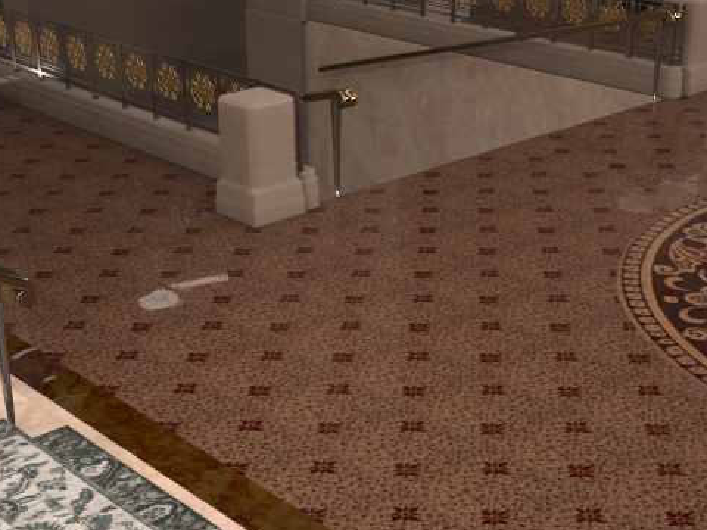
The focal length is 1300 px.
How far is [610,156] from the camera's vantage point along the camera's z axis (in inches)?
401

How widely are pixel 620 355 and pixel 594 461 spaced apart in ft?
3.80

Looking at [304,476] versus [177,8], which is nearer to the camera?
[304,476]

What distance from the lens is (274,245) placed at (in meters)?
8.51

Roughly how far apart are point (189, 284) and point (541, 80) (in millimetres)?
5903

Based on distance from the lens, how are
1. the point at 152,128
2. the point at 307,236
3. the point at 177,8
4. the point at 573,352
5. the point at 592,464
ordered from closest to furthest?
the point at 592,464 < the point at 573,352 < the point at 307,236 < the point at 152,128 < the point at 177,8

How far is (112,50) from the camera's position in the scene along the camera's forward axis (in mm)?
22101

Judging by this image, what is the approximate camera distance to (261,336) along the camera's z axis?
23.6 feet

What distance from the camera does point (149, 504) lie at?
5.30 m

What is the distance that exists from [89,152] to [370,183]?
5.09m

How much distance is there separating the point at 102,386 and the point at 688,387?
2.99 metres

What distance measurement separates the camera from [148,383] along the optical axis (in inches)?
263

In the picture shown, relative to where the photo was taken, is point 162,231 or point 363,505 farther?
point 162,231

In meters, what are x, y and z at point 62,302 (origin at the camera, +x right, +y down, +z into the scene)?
(-1.72, 0.22, 7.67)

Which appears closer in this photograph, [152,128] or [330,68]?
[152,128]

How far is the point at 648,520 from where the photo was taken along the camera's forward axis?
5422 mm

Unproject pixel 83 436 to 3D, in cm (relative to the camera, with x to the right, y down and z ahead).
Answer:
(-123, 78, 584)

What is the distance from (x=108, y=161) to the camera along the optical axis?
10.3 meters

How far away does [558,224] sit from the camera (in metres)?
8.80

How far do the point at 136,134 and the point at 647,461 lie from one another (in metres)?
5.87

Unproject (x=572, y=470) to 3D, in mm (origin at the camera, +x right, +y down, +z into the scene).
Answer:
(989, 927, 5813)

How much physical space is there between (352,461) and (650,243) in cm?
337

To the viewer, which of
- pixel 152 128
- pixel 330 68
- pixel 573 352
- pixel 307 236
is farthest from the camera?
pixel 330 68
